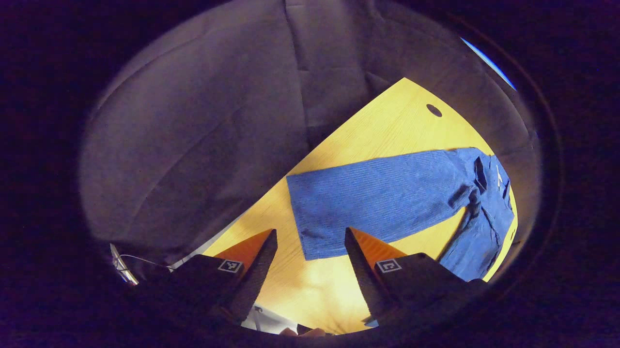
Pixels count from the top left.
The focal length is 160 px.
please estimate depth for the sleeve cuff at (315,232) 21 cm
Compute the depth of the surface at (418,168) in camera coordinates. 24 cm
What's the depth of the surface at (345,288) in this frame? 17 cm
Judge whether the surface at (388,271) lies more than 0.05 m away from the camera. Yep
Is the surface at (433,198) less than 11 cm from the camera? Nope
